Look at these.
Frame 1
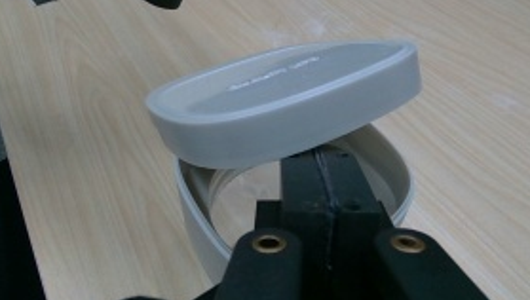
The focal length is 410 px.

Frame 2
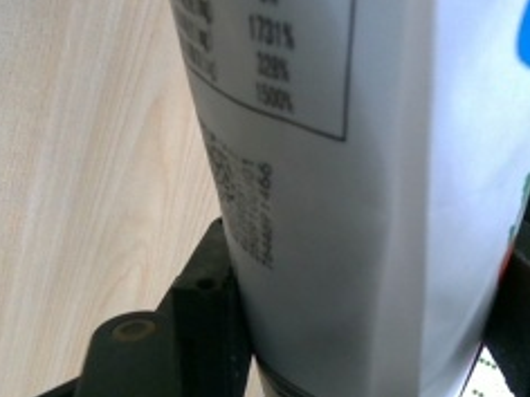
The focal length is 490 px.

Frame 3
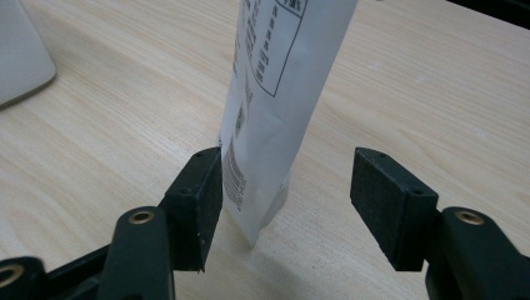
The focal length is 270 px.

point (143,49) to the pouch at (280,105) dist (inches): 8
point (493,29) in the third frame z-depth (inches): 14
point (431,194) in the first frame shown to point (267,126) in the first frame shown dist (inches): 8
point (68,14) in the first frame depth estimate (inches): 16
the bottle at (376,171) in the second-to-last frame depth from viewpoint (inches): 2
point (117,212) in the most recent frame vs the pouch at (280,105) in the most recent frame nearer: pouch at (280,105) in the most recent frame
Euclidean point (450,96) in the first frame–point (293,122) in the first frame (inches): 11
